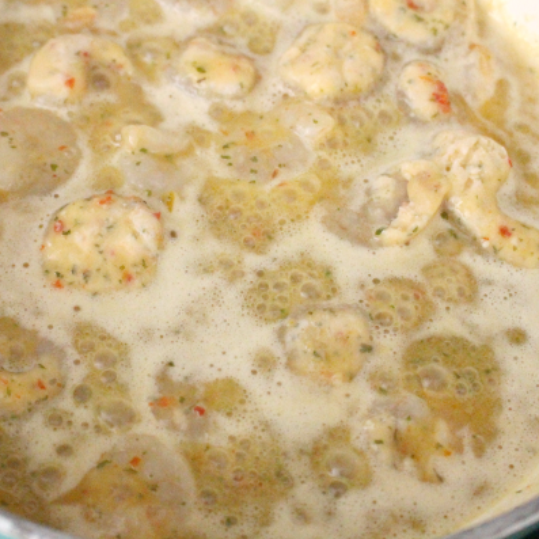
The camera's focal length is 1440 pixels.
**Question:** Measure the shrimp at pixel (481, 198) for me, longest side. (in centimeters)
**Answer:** 5.0 cm.

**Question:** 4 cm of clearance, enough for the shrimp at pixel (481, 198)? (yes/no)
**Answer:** Yes.

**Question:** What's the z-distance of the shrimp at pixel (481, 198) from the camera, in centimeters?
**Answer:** 44.6 cm.

